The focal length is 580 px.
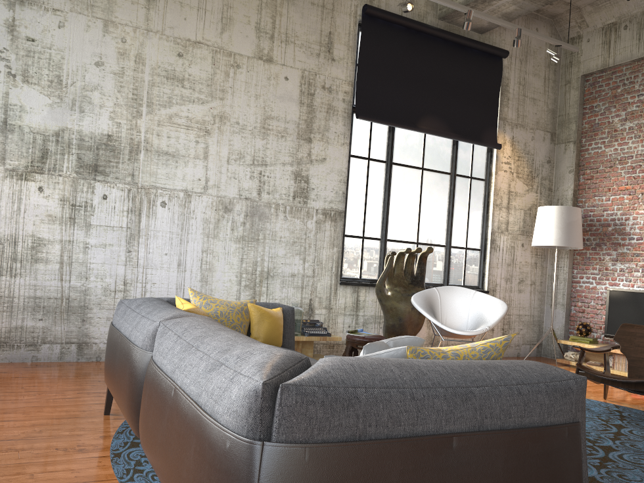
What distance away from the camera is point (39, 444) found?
10.8 feet

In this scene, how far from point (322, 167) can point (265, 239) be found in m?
1.18

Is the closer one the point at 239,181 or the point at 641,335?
the point at 641,335

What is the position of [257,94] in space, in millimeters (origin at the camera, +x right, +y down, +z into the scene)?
(-755, -1715, 6846)

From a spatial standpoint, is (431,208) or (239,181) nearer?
(239,181)

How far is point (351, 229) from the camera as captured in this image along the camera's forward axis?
7.56m

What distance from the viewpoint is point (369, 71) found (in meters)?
7.58

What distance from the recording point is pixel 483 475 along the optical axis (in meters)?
1.75

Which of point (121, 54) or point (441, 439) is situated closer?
point (441, 439)

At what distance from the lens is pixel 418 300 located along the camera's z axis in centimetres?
642

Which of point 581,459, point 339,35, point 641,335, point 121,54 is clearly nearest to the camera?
point 581,459

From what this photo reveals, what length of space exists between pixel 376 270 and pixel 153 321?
5034 millimetres

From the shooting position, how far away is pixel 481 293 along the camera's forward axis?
6.67m

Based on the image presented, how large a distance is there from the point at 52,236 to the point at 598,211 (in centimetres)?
730

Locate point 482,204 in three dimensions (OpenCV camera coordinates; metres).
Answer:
(2.37, -0.54, 8.64)

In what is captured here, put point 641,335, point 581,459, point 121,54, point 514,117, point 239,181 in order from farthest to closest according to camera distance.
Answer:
1. point 514,117
2. point 239,181
3. point 121,54
4. point 641,335
5. point 581,459

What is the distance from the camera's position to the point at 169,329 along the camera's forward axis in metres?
2.64

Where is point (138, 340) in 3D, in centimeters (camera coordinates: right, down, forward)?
(-93, 50, 296)

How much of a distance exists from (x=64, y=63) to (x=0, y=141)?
1004 millimetres

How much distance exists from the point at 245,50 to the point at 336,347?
3747 mm

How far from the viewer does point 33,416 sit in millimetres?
3856

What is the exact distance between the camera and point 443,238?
830 cm

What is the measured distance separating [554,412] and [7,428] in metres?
3.22
